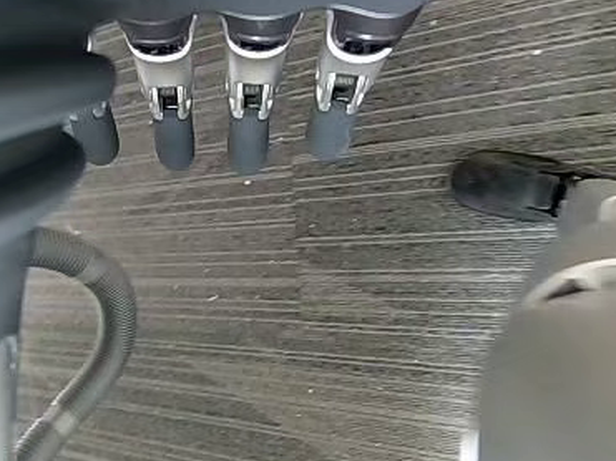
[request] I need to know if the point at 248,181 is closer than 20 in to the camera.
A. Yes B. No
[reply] B
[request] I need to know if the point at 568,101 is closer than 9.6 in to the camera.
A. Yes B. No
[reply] B
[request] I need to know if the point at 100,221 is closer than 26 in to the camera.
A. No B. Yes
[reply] A
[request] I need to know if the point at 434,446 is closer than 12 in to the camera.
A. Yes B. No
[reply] B
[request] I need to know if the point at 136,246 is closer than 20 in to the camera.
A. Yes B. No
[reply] B
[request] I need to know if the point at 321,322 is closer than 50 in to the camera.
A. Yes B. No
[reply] A
